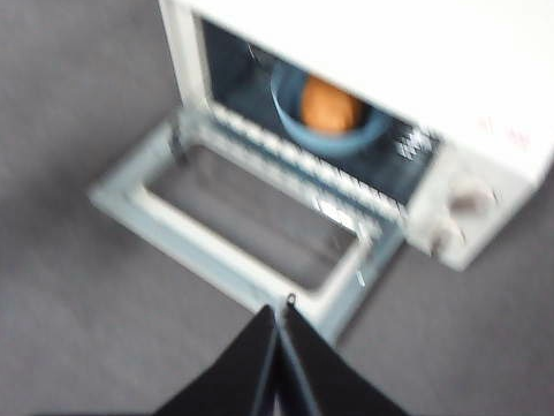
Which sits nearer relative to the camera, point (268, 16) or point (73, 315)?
point (268, 16)

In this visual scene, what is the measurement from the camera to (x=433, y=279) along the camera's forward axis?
54.9 centimetres

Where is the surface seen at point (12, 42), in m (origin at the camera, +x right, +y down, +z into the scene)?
(-0.351, -0.220, 0.700)

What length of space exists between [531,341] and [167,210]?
0.391m

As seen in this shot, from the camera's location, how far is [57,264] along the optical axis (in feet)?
1.807

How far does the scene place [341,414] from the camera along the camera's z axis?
0.079 m

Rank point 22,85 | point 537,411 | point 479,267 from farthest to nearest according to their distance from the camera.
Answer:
point 22,85
point 479,267
point 537,411

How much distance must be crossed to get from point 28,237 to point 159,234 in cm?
15.6

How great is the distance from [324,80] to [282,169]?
0.388 ft

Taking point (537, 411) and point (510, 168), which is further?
point (537, 411)

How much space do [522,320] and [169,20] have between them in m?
0.459

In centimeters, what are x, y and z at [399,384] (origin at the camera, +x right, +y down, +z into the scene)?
(11.7, 17.0, 49.7)

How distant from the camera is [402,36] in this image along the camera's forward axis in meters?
0.435

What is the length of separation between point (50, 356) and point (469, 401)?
403 millimetres

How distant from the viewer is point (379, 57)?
1.382ft

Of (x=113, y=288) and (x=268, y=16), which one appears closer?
(x=268, y=16)

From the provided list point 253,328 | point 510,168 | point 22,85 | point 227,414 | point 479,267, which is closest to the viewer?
point 227,414

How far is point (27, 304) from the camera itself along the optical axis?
1.734 ft

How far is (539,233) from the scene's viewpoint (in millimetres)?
577

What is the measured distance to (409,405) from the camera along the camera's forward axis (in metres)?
0.488

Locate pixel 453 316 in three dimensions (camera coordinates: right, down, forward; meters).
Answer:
(0.181, 0.111, 0.530)

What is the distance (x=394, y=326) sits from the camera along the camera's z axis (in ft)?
1.719

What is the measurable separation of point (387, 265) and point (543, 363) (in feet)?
0.577
